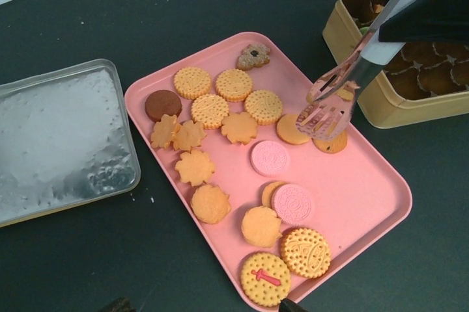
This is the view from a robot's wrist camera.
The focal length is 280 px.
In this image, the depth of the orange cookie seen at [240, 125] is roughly 332 millimeters.
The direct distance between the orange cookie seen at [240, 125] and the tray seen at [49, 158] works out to 223 millimeters.
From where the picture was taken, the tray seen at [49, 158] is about 324 millimeters away.
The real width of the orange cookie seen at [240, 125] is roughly 42 millimeters.
